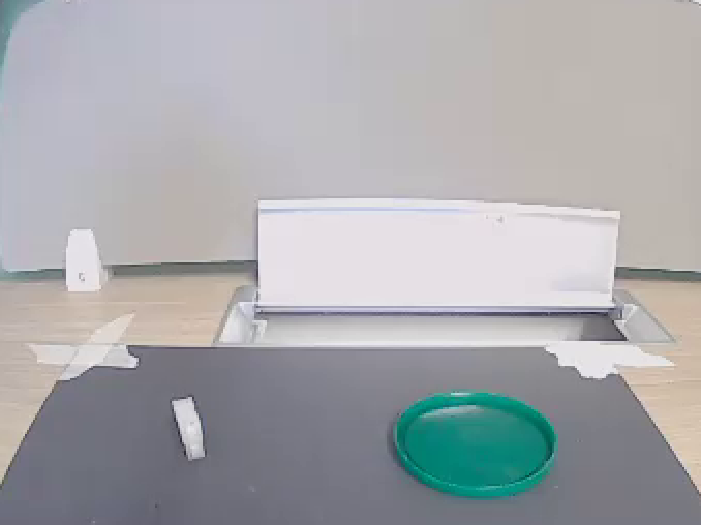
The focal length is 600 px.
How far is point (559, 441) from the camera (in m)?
0.313
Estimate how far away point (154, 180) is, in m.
0.444
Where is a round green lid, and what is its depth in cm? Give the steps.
Pixel: (474, 445)
Opposite edges: (395, 445), (555, 445)
Apparent span = 555 - 395 = 160 px
True span ≈ 8.4 cm
Distance from the camera = focal length · true span / apparent span = 600 · 8.4 / 160 = 31.5 cm
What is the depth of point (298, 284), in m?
0.480
